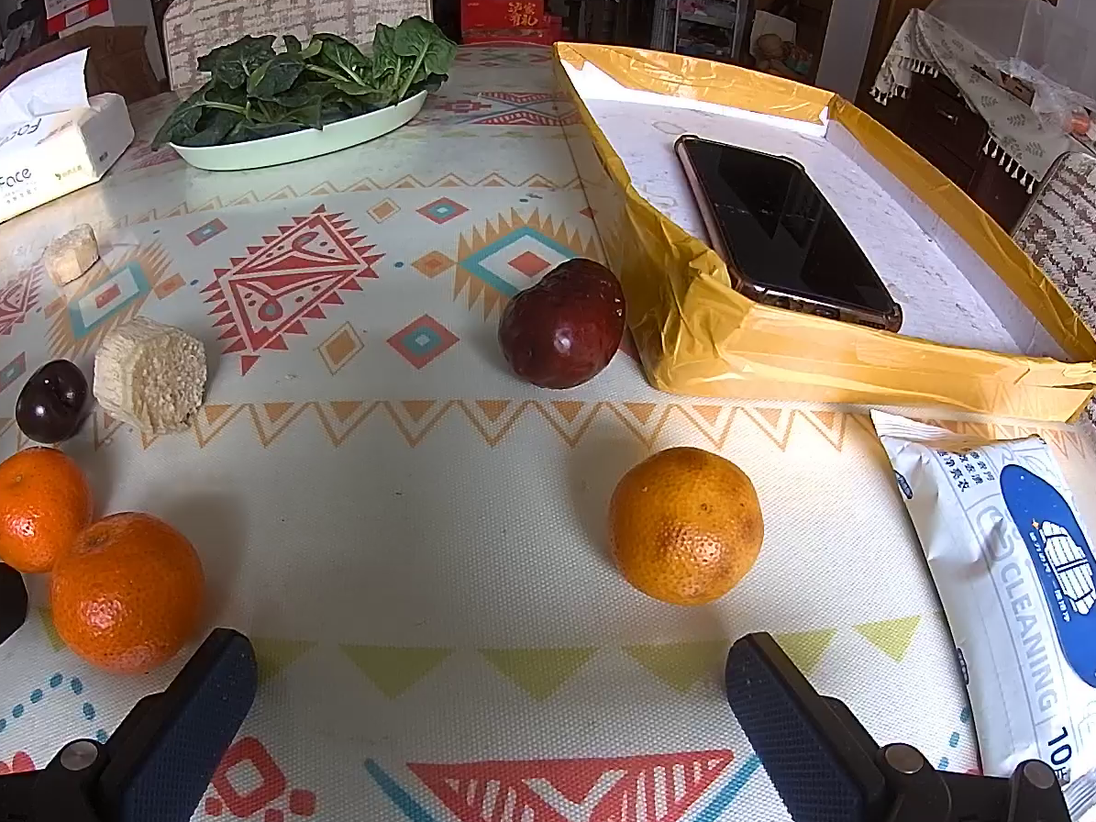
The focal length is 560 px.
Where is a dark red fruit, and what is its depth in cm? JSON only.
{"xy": [561, 322], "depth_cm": 14.0}
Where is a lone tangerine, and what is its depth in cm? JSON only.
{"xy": [686, 526], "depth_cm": 10.1}
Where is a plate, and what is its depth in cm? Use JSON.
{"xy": [281, 146], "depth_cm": 25.3}
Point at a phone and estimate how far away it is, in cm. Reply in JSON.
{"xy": [785, 230], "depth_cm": 20.2}
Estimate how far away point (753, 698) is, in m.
0.09
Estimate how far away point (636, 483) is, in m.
0.11
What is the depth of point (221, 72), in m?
0.25
